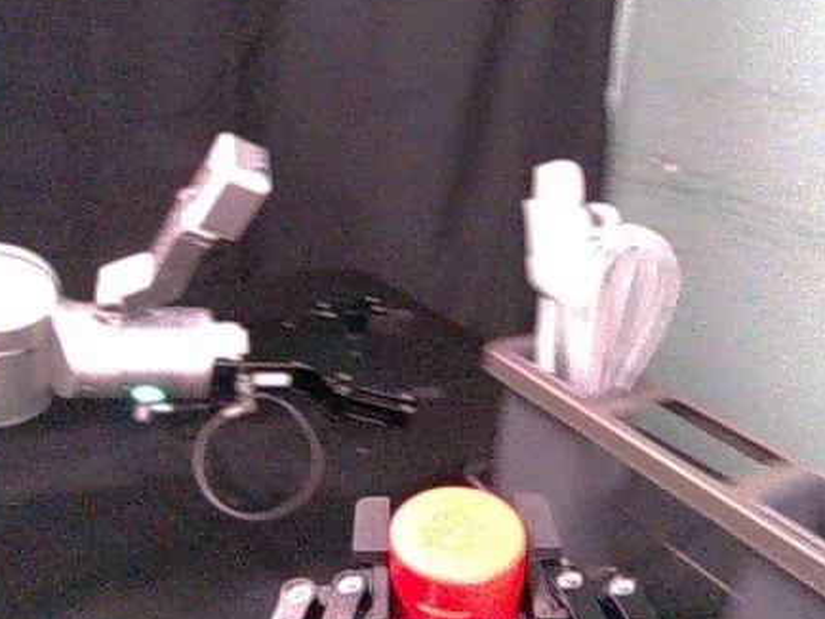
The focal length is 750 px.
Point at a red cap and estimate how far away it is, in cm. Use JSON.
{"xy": [454, 536], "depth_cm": 15.1}
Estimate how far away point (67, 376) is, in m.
0.424
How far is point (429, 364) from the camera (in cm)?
74.1
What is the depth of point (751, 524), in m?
0.280
